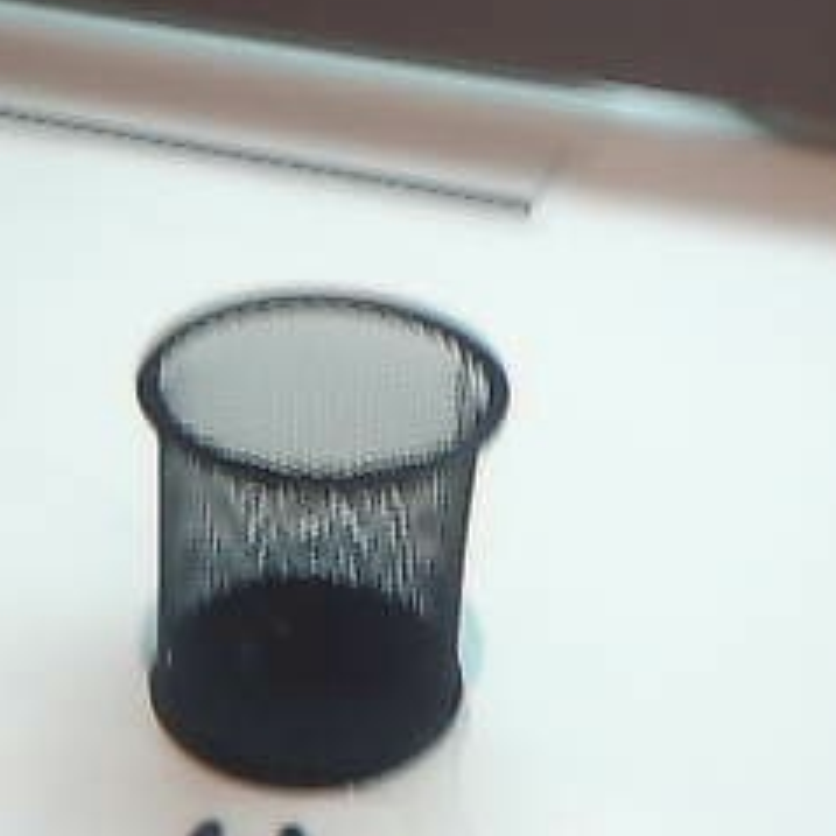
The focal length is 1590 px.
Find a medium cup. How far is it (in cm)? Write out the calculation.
Position in the image: (323, 421)
Opposite edges: (321, 295), (321, 781)
Apparent size = 781 - 295 = 486 px
Actual size ≈ 12.0 cm
Distance from the camera = focal length * actual size / apparent size = 1590 * 12.0 / 486 = 39.3 cm
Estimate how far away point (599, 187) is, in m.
0.75
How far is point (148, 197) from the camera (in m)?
0.71
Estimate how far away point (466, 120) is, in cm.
81.6
